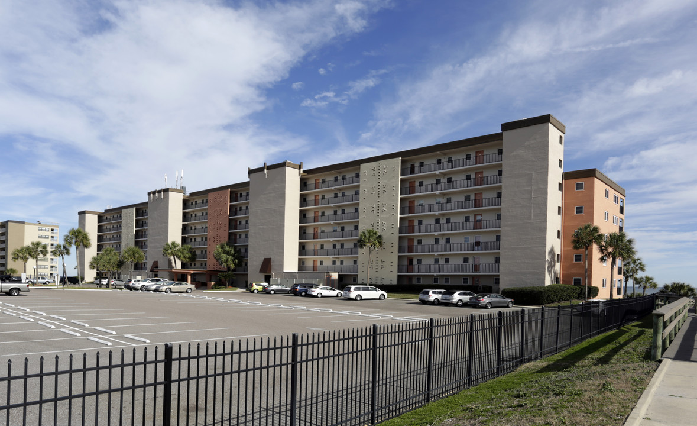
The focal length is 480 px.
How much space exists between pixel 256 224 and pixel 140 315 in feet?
155

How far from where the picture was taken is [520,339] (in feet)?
41.6

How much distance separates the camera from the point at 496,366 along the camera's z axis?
1149cm

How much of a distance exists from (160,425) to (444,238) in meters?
50.9

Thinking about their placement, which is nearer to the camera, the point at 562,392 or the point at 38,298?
the point at 562,392

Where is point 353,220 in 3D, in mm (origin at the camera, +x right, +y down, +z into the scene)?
(638, 997, 64875)

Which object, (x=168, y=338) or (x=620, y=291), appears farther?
(x=620, y=291)

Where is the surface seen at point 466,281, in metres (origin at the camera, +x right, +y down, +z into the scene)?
(13.14, 7.62, 53.72)

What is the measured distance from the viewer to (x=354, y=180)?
65.8m

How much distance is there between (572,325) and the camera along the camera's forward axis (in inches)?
624

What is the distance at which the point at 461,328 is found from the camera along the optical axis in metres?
9.90

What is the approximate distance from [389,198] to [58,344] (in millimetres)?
47681

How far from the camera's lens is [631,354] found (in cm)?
1327

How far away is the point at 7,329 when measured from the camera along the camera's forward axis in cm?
1855

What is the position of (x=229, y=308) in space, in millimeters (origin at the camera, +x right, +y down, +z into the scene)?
(-7901, 6317, 31828)

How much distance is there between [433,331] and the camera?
927 cm

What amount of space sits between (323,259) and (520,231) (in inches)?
1160

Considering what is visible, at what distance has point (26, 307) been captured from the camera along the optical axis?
28703mm

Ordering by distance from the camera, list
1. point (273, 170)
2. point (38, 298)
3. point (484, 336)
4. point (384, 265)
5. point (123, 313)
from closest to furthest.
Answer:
point (484, 336) → point (123, 313) → point (38, 298) → point (384, 265) → point (273, 170)

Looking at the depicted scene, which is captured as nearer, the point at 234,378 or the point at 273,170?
the point at 234,378

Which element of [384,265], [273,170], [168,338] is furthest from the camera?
[273,170]

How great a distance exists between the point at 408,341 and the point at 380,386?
40.9 inches

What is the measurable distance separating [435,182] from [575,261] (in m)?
17.8
